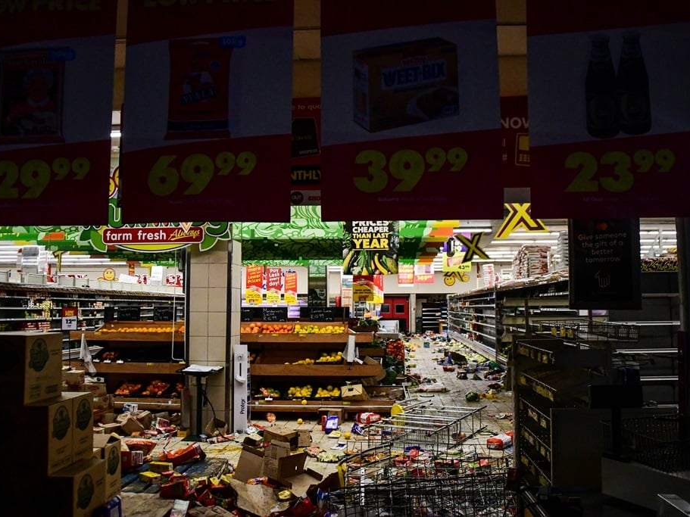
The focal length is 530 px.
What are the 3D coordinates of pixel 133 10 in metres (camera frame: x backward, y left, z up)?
(-2.69, 1.09, 1.28)

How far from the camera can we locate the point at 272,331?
10272mm

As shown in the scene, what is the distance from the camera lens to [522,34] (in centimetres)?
377

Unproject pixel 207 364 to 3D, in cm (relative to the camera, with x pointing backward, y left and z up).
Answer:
(-859, 226, -174)

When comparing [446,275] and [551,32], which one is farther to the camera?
[446,275]

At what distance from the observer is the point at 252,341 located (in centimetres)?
987

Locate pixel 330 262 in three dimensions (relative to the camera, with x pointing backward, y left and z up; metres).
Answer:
(-22.79, 0.63, -0.16)

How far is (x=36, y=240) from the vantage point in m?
12.9

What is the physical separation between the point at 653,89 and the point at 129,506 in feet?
15.8

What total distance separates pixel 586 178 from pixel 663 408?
2.13 metres

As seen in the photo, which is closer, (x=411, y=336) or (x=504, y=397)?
(x=504, y=397)

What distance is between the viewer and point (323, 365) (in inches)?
380

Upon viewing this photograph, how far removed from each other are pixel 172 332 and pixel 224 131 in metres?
7.79

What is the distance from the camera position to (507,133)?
3473 mm

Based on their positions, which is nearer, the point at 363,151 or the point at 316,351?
the point at 363,151

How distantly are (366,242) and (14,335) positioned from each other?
783cm

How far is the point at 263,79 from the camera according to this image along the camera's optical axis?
260cm

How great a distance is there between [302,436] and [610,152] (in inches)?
233

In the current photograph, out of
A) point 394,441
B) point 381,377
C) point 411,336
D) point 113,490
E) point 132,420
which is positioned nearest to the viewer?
point 113,490

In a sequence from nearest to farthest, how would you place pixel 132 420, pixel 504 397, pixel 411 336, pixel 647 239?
pixel 132 420 < pixel 504 397 < pixel 647 239 < pixel 411 336

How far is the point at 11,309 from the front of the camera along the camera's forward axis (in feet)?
42.7

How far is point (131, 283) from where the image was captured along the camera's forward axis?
62.3 ft

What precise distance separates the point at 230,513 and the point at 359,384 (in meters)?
5.14
